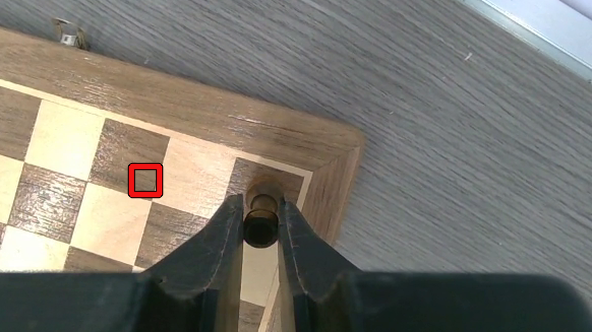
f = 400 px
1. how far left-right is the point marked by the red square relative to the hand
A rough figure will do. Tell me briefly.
5 centimeters left or so.
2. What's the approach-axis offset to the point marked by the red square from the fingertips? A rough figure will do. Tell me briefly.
2 centimeters from the fingertips.
